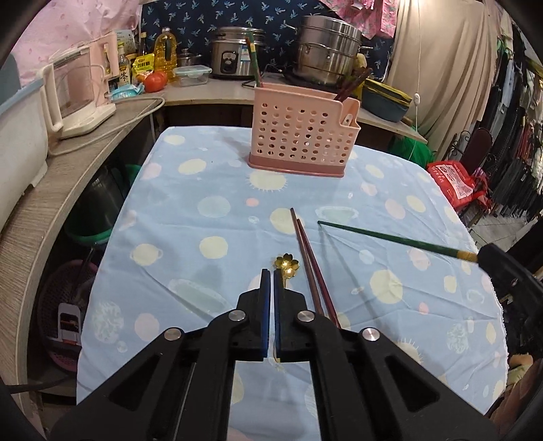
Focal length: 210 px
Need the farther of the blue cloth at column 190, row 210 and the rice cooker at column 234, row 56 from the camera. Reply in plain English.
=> The rice cooker sits farther back.
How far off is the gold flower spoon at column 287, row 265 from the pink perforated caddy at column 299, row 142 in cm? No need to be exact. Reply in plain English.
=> My estimate is 21 centimetres.
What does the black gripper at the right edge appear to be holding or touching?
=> A long, thin, dark stick.
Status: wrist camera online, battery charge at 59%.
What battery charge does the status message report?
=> 59%
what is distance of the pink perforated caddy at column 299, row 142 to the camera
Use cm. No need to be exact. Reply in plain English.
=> The pink perforated caddy at column 299, row 142 sits about 33 centimetres away.
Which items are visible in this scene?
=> A table with a dotted cover, a pink perforated container, several slender sticks, metal pots, and black gripper parts are visible.
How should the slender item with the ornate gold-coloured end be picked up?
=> Gently, by its thin stem.
